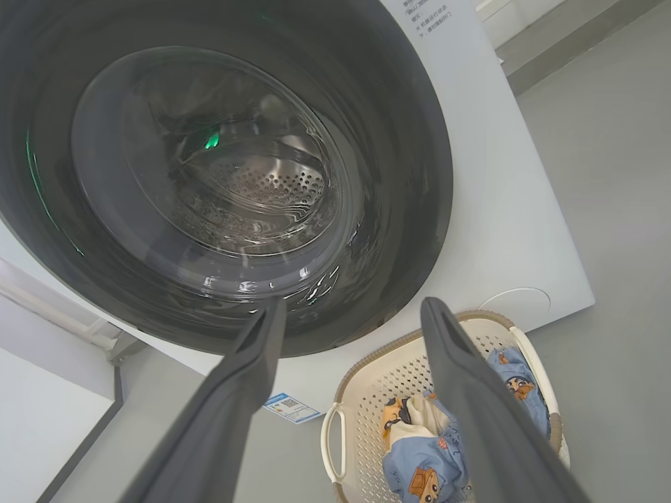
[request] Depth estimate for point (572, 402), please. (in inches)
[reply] 17.1 inches
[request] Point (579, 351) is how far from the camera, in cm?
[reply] 47.3 centimetres
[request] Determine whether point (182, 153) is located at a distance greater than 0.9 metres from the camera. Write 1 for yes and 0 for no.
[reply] 0
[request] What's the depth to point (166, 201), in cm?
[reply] 43.3 centimetres
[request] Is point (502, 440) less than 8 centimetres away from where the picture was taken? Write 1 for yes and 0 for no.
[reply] 1
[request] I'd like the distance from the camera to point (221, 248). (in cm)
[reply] 47.8 centimetres
